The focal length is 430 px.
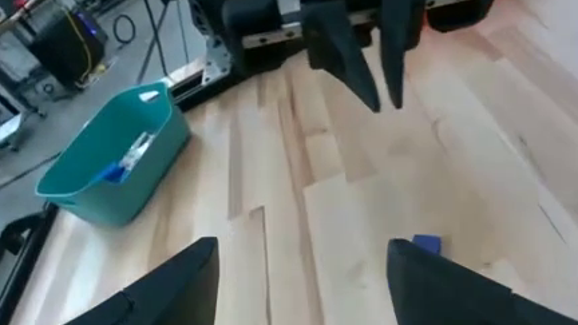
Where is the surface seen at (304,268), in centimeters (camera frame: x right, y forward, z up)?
(1.2, 35.9, -8.8)

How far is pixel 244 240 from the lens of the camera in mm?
417

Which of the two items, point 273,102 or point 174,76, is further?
point 174,76

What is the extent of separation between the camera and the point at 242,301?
0.36m

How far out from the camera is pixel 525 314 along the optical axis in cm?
6.7

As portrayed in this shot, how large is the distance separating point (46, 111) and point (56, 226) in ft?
12.97

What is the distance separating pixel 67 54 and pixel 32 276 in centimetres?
373.4

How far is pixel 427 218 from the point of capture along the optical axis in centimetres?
33.9

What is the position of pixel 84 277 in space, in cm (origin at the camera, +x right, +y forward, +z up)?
(-24.4, 49.7, -13.7)

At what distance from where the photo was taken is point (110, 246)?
0.52 metres

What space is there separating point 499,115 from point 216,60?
0.43 metres

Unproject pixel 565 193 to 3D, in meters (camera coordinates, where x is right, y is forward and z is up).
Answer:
(0.187, 0.303, -0.021)

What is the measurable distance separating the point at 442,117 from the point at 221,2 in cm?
32.4

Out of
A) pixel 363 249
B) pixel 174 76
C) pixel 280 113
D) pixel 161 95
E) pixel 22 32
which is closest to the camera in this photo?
pixel 363 249

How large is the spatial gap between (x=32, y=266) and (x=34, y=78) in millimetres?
4098

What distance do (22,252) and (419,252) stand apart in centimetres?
64.2

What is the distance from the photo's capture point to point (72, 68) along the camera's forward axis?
3779 mm

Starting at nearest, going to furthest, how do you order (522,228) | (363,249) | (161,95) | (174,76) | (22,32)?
(522,228), (363,249), (161,95), (174,76), (22,32)

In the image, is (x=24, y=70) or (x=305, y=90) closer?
(x=305, y=90)

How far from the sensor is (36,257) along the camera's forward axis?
1.910ft

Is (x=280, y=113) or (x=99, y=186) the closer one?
(x=99, y=186)

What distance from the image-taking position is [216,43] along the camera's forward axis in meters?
0.64

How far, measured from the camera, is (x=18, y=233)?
0.61m
